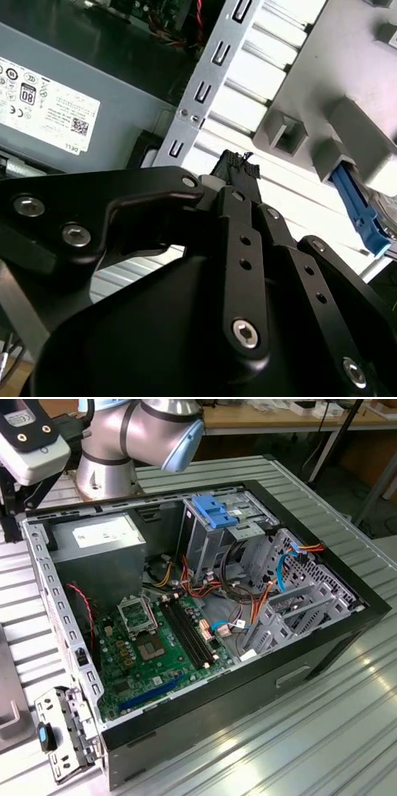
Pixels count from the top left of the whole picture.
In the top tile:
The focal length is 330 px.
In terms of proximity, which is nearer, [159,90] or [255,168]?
[255,168]

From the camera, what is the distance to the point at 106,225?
80mm

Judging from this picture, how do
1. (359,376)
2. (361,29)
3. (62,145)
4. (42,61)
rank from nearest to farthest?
(359,376)
(42,61)
(62,145)
(361,29)

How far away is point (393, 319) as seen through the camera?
9.1 centimetres

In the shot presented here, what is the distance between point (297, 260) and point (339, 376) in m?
0.038

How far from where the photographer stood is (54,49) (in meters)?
0.187

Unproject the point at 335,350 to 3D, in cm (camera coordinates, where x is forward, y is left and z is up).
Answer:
(6.7, -2.9, -3.2)

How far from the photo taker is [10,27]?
7.21 inches

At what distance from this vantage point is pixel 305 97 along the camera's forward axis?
33.3 centimetres

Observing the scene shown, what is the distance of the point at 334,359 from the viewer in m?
0.065

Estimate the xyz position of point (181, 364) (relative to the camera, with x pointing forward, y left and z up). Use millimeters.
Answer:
(61, 3, -31)

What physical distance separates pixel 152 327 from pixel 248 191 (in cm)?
8.2

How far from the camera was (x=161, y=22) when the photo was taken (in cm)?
29.9

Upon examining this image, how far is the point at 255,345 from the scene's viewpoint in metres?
0.063

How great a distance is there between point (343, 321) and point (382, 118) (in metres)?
0.323

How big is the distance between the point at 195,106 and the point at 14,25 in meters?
0.111

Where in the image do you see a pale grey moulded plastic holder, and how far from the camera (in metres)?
[349, 67], 0.312 metres

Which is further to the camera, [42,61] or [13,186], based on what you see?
[42,61]
